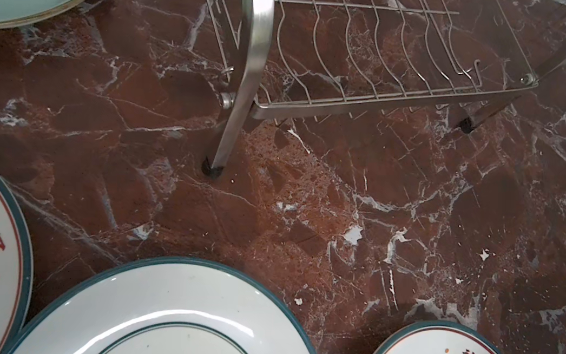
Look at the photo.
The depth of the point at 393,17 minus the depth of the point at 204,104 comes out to 15.5 centimetres.
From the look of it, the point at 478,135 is 44.4 centimetres from the camera.
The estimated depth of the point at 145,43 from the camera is 30.5 centimetres.
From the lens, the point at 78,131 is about 25.5 centimetres away.
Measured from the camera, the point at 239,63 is 19.3 centimetres away.
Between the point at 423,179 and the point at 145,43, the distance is 28.5 centimetres.
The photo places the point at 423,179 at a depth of 37.9 centimetres.
